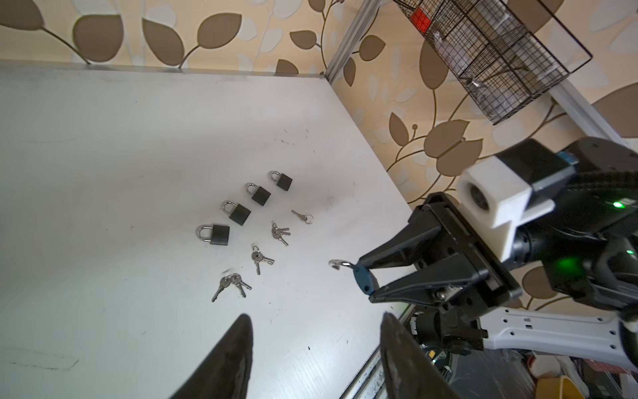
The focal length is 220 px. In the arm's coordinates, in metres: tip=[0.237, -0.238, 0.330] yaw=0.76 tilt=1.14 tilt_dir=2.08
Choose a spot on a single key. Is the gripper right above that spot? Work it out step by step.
Single key: pixel (303, 217)
Going straight down, the gripper lands at: (210, 355)
Gap right in the picture: about 0.133 m
Gap up in the picture: about 0.246 m
Picture right, in the arm's axes = (cos(yaw), sin(yaw)) = (cos(0.76), sin(0.76)) = (0.725, 0.689)
Picture up, in the arm's axes = (-sin(yaw), cos(yaw)) = (-0.689, 0.725)
Move = gap right * picture right + gap up * picture up = 0.133 * (0.725, 0.689) + 0.246 * (-0.689, 0.725) = (-0.073, 0.270) m
Goal = tip + move = (0.237, -0.238) + (-0.073, 0.270) = (0.164, 0.032) m
Length of the move = sqrt((-0.073)^2 + 0.270^2) = 0.280 m
Lined up (within 0.02 m)? 0.280 >= 0.02, so no
